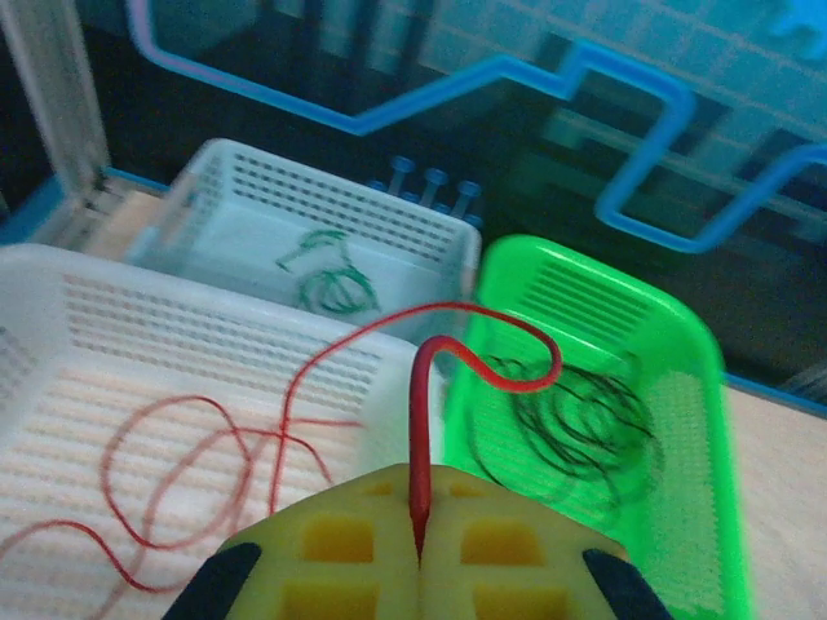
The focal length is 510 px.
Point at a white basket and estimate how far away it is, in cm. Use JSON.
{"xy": [246, 209], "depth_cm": 57.6}
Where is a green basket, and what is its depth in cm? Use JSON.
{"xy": [618, 328], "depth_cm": 59.1}
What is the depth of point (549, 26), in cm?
39.6
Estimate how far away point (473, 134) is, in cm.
47.9
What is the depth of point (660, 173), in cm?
47.7
